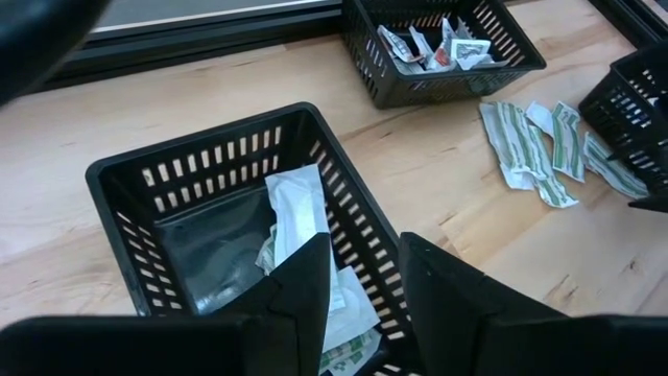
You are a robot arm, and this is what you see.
> Compute the depth of the white packet at (297, 209) in camera coordinates. I need it in m.
0.191 meters
> How distant is the surface at (356, 183) from the white packet at (297, 209) (m)?
0.038 meters
> what is distance between the surface at (357, 120) and the surface at (628, 235)
I need it in m.
0.265 meters
> Say the depth of the surface at (230, 75). I need it in m.
0.249 meters
> Figure out the depth difference between the surface at (545, 123) and the closer surface at (356, 183)
I need it in m.
0.154 meters
